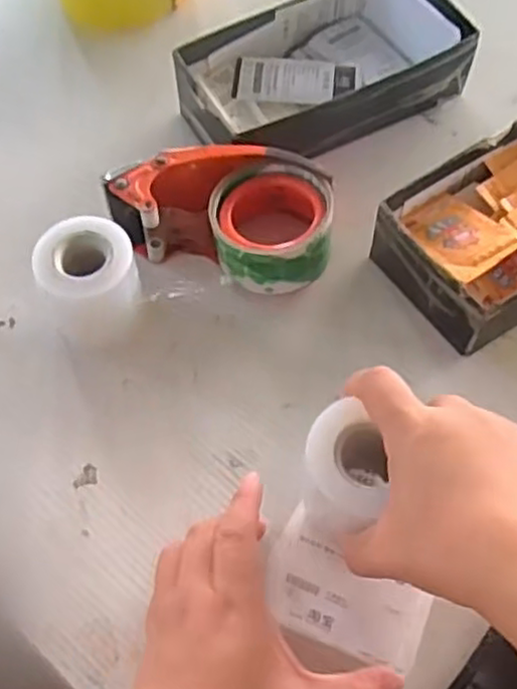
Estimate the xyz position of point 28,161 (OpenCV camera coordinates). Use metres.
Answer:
(-0.182, -0.145, 0.572)

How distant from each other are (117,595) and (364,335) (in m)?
0.234

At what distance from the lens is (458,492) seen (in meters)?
0.298

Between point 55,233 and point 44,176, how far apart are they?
143mm

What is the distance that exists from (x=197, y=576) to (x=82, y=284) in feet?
0.637

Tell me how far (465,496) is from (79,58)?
1.716 feet

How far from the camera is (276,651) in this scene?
331 millimetres

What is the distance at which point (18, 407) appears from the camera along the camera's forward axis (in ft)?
1.528

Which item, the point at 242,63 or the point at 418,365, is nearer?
the point at 418,365

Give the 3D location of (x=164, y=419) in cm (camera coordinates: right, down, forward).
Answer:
(-6.1, 4.9, 46.1)

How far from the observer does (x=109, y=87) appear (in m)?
0.628

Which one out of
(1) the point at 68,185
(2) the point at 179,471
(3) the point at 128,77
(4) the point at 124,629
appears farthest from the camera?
(3) the point at 128,77

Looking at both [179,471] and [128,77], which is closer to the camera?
[179,471]

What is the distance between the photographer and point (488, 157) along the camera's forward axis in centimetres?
52.1

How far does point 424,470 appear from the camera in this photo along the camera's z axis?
1.028ft

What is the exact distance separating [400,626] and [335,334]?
19.6cm

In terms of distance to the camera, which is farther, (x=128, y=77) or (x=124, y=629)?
(x=128, y=77)

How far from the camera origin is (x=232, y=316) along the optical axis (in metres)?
0.498

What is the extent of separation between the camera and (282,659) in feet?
1.084

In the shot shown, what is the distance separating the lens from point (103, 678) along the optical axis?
14.95 inches

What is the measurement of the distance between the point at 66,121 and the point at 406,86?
274mm

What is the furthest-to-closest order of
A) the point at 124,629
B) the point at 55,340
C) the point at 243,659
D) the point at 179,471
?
the point at 55,340, the point at 179,471, the point at 124,629, the point at 243,659

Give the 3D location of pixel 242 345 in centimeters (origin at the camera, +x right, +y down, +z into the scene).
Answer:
(-1.1, 0.1, 48.7)
